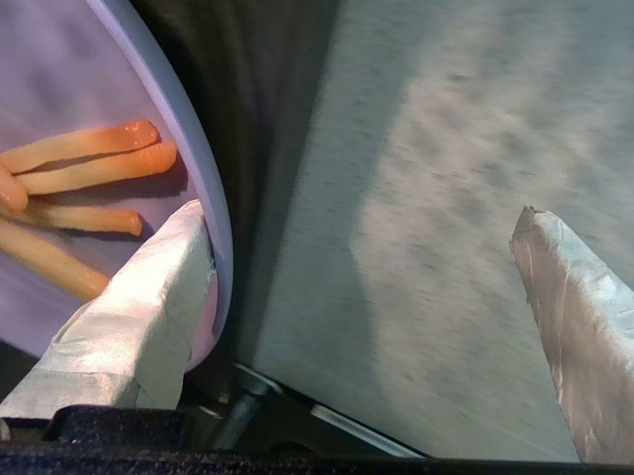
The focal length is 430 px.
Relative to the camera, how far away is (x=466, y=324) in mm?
207

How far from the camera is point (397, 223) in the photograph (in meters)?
0.194

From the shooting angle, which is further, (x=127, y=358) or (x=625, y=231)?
(x=625, y=231)

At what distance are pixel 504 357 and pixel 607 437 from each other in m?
0.134

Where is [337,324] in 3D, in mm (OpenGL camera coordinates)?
(12, -50, -241)

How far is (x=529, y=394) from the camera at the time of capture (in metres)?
0.212

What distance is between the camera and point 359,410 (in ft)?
0.887

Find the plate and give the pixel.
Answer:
[35, 86]

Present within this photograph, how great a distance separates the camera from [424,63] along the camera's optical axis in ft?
0.508

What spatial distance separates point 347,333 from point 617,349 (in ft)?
0.560

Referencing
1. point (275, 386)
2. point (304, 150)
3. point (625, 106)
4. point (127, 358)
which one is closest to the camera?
point (127, 358)

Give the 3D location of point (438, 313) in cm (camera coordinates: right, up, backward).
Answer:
(6.0, -3.8, -21.0)

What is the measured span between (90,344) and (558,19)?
0.158 meters

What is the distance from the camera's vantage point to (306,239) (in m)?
0.217

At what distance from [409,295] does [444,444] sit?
0.111 meters

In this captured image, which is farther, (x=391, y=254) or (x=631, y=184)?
(x=391, y=254)

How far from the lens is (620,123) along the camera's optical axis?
0.140 meters

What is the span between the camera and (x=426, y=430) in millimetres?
255
